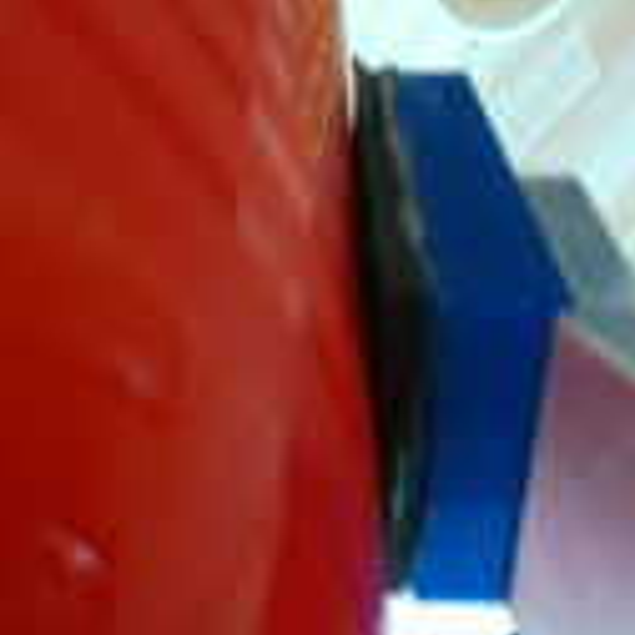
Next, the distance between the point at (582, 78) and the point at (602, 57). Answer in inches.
0.6 inches.

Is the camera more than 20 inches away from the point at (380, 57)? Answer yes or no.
No.

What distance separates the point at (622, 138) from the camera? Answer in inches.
16.3 inches.

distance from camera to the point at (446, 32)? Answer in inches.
14.2 inches.

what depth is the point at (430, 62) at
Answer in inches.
14.5 inches.

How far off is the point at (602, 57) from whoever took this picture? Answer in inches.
15.2 inches.

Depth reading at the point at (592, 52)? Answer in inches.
15.1 inches.

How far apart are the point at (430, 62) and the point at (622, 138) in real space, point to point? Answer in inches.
5.7 inches.

